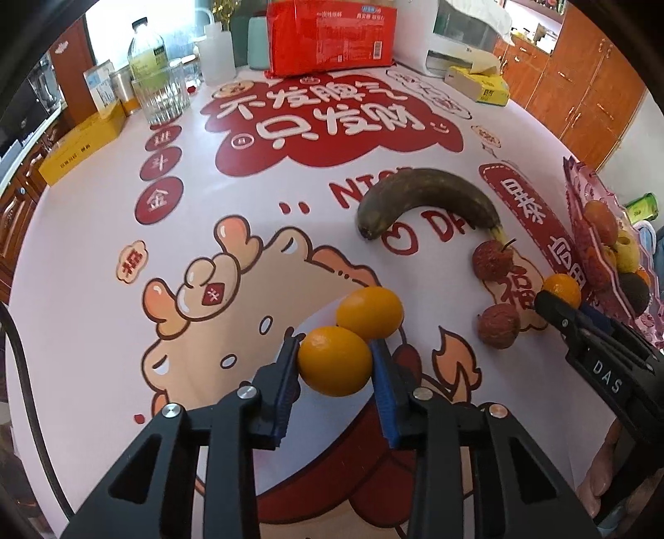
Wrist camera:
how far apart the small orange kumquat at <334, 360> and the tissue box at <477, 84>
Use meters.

Best guess: 0.567 meters.

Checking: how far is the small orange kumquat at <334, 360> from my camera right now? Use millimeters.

Roughly 98 millimeters.

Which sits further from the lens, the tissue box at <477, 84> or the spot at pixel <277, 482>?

The tissue box at <477, 84> is further away.

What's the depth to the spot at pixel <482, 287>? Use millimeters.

Roughly 170 millimeters from the viewpoint.

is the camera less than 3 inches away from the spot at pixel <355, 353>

no

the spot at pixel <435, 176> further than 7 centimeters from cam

yes

